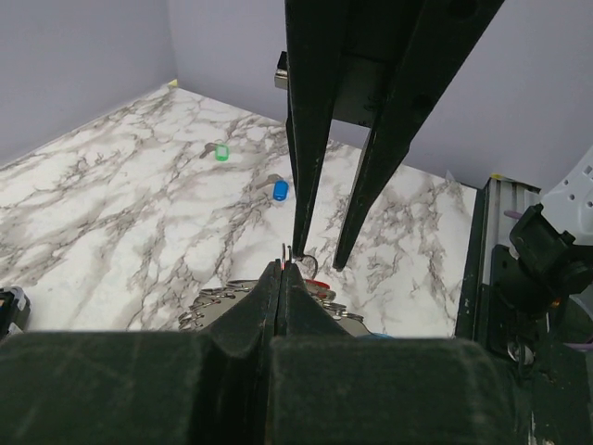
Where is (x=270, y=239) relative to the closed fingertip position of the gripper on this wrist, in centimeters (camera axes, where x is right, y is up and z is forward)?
(-3.5, 0.0, 37.5)

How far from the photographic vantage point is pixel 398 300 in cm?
47.3

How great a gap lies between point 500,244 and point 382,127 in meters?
0.526

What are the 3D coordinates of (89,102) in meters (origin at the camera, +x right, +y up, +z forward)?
(-0.398, 0.236, 0.681)

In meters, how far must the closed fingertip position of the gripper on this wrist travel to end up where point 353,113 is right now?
0.087

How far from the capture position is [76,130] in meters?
0.663

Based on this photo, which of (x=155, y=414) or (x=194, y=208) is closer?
(x=155, y=414)

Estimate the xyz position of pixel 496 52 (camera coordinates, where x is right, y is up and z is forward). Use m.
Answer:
(0.322, 0.284, 0.585)

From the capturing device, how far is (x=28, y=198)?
0.524 meters

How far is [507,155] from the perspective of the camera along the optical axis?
679 mm

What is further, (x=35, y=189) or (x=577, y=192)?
(x=35, y=189)

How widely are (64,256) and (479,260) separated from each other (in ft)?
1.903

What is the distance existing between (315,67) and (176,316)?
363 mm

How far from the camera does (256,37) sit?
0.734 m

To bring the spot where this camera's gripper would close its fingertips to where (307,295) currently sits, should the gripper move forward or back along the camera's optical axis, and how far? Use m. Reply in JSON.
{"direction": "back", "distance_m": 0.042}

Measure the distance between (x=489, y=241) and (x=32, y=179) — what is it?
0.724 m

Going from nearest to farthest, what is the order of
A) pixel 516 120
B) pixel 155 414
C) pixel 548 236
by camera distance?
pixel 155 414 → pixel 548 236 → pixel 516 120

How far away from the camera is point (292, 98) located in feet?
0.446

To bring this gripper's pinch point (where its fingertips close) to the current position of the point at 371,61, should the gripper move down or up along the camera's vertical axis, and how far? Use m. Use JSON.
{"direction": "up", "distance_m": 0.085}

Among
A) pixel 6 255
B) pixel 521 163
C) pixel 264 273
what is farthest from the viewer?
pixel 521 163

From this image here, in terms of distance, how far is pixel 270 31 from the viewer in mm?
714

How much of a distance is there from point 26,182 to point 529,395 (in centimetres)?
73.4

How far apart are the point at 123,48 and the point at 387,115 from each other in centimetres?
75.3

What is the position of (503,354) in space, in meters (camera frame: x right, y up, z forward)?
(0.244, -0.152, 0.429)

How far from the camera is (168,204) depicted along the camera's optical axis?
0.549m

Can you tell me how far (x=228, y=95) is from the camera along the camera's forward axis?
2.777ft

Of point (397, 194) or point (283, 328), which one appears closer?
point (283, 328)
